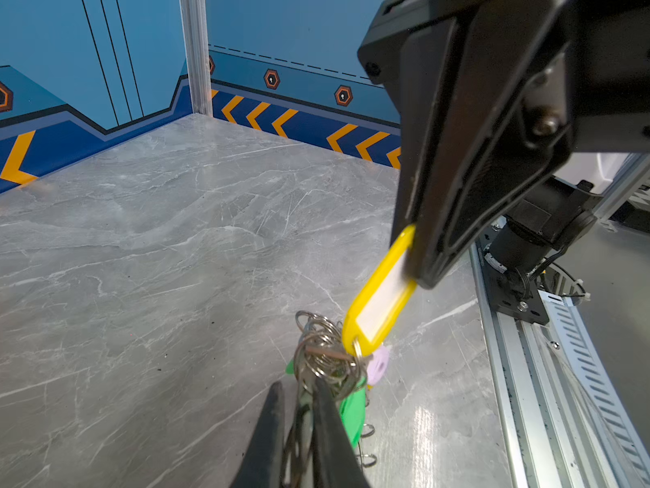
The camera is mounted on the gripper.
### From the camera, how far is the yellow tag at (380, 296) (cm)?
9.1 cm

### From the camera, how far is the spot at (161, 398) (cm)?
23.2 cm

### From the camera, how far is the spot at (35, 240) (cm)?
32.1 cm

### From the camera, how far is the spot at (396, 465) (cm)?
23.9 cm

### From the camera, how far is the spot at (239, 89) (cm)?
73.5 cm

